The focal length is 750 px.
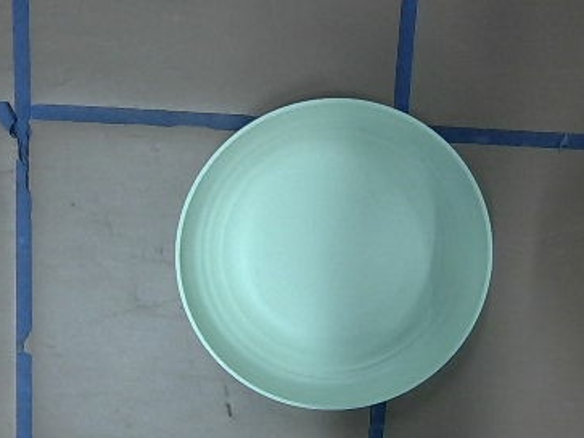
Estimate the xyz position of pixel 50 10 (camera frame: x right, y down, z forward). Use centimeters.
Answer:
(-14.8, -12.8, 46.7)

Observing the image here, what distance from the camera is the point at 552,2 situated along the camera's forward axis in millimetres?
474

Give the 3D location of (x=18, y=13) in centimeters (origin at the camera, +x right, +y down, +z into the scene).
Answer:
(-16.8, -12.6, 46.6)

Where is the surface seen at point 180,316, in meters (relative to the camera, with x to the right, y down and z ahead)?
(-0.074, 0.065, 0.496)

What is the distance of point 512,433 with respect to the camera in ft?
1.688

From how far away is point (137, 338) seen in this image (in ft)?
1.631

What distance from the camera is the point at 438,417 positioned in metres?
0.511

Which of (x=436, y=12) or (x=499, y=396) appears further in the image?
(x=499, y=396)

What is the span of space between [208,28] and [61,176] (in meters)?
0.132

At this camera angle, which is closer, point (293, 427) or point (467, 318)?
point (467, 318)

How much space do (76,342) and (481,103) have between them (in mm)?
308

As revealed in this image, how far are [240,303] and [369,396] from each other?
10.4 cm

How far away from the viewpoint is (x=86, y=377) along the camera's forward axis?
19.69 inches

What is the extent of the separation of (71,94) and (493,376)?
1.100 ft

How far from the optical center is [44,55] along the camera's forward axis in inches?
18.51

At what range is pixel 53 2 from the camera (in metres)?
0.466

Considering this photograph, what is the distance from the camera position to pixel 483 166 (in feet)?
1.599

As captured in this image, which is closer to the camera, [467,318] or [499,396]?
[467,318]

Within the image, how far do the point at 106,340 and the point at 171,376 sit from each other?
4.9cm

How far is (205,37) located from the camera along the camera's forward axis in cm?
47.1

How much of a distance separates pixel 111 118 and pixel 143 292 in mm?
114
